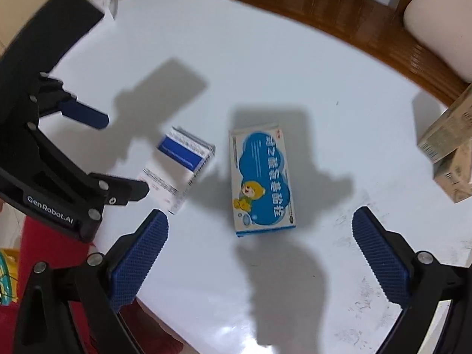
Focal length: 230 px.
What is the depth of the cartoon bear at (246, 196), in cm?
23.0
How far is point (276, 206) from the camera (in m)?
0.220
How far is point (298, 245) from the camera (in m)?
0.222
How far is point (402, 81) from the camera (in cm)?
32.1
